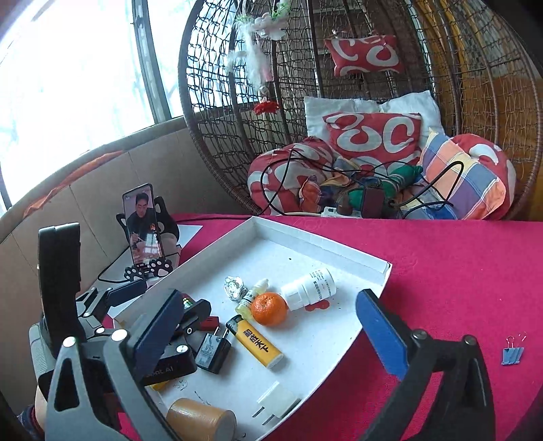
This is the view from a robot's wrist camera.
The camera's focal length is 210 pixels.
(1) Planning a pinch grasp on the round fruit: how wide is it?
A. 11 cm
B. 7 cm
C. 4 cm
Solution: C.
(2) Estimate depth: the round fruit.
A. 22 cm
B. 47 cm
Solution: A.
